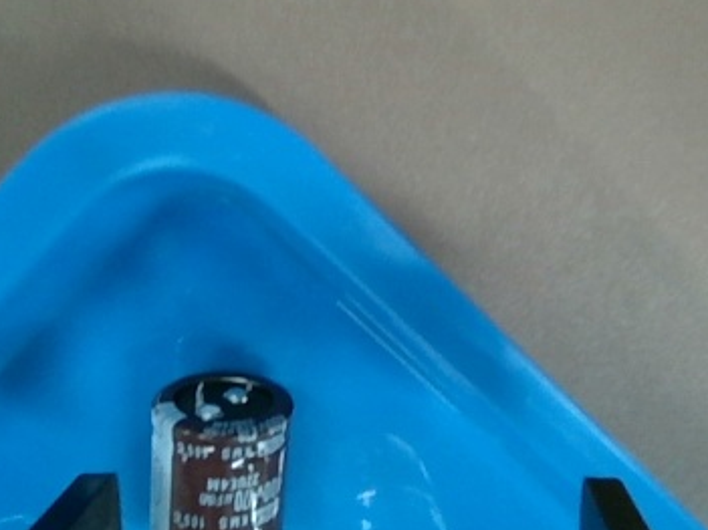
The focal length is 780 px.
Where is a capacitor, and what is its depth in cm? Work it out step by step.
Pixel: (220, 426)
Endpoints: (152, 497), (281, 497)
Span in the image = 281 − 152 = 129 px
Physical span ≈ 2.7 cm
Depth = focal length × physical span / span in the image = 780 × 2.7 / 129 = 16.3 cm
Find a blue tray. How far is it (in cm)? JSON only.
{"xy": [176, 236], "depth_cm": 17.5}
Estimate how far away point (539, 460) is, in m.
0.177
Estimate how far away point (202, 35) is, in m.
0.168
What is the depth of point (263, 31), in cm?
16.9
